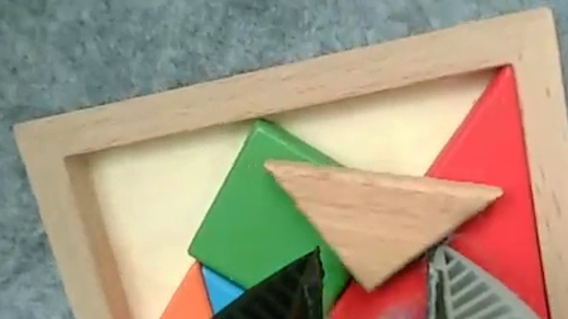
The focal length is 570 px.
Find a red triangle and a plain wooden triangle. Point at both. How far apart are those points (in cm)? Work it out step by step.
Red triangle: at (500, 210), depth ≈ 12.3 cm
Plain wooden triangle: at (380, 213), depth ≈ 11.5 cm
Gap in the image plane ≈ 2.6 cm
Depth gap = 12.3 - 11.5 = 0.8 cm
Total distance = sqrt(gap in the image plane^2 + depth gap^2) = sqrt(2.6^2 + 0.8^2) = 2.7 cm
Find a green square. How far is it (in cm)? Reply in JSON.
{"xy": [259, 217], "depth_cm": 12.7}
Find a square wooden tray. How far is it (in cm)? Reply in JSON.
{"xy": [291, 84], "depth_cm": 12.2}
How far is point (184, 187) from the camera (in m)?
0.136
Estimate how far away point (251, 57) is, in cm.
13.1
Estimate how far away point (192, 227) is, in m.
0.138
